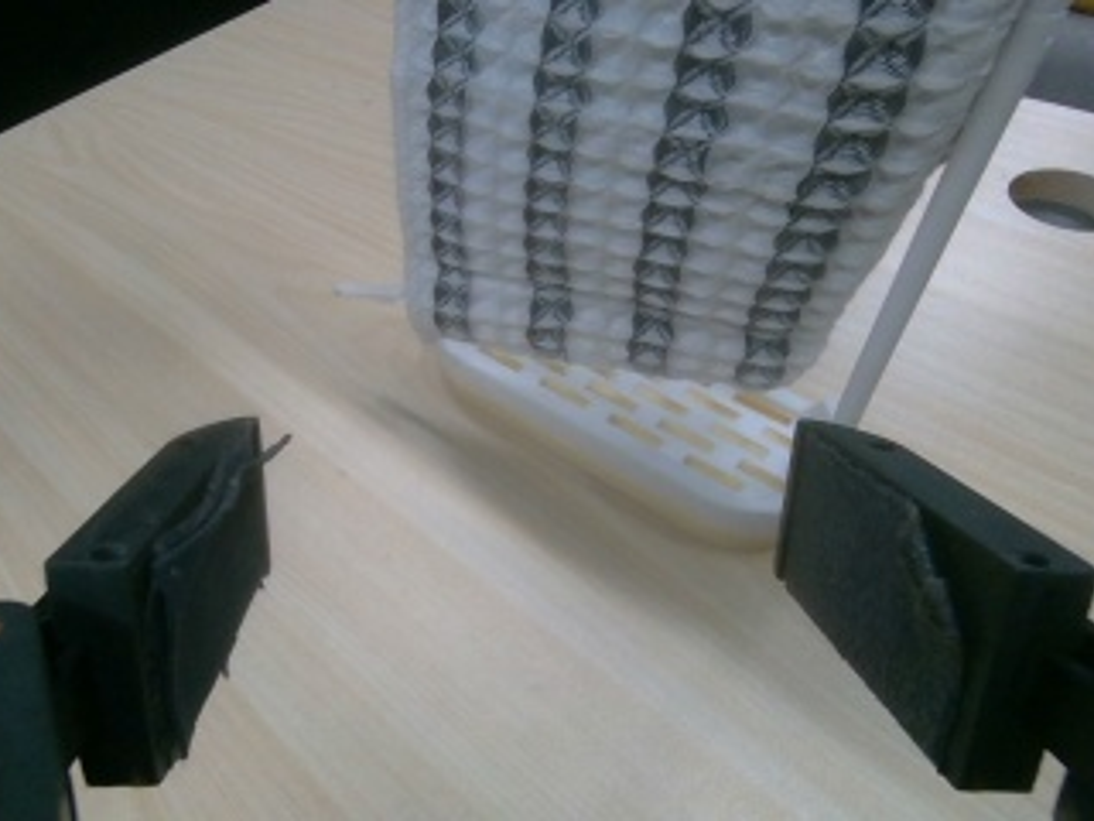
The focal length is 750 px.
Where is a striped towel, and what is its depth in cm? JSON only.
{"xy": [675, 152], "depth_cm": 17.9}
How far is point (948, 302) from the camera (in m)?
0.315
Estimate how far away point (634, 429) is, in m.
0.273
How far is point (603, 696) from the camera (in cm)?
22.6
